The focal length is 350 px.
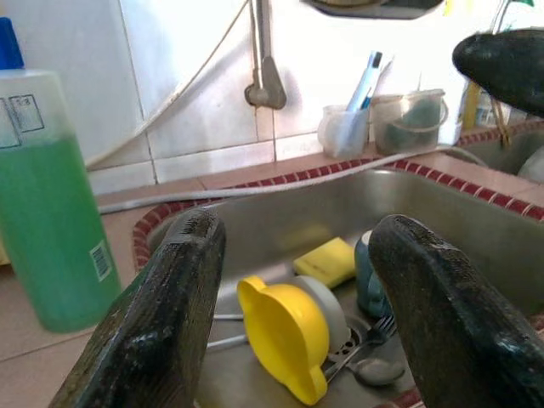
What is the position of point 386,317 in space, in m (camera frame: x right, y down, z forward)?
(0.139, 0.146, 0.427)

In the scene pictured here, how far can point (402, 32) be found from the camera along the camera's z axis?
58.6cm

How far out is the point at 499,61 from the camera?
16.1 cm

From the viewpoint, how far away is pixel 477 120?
2.337ft

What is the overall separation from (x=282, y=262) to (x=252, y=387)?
0.194m

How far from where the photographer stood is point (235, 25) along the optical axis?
46.0 cm

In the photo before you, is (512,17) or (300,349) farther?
(512,17)

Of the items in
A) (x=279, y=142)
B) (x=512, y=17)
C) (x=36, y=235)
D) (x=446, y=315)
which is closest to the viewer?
(x=446, y=315)

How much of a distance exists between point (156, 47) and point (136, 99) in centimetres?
7.0

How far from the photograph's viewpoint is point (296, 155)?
22.78 inches

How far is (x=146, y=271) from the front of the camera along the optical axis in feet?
0.227

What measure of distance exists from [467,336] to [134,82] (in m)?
0.463

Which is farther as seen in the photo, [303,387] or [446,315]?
[303,387]

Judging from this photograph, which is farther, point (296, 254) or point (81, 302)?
point (296, 254)

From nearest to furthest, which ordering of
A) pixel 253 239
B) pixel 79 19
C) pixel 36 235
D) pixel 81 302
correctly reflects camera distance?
pixel 36 235 → pixel 81 302 → pixel 79 19 → pixel 253 239

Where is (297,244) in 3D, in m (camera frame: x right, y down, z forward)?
(0.036, 0.068, 0.534)

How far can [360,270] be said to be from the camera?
0.436m

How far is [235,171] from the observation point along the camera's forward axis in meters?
0.533

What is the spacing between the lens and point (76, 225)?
8.75 inches

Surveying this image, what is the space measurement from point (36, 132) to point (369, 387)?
0.386 m

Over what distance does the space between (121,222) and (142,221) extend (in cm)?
2.2

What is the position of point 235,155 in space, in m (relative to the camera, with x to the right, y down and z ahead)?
(-0.062, -0.071, 0.531)

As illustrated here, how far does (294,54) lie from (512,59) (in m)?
0.398
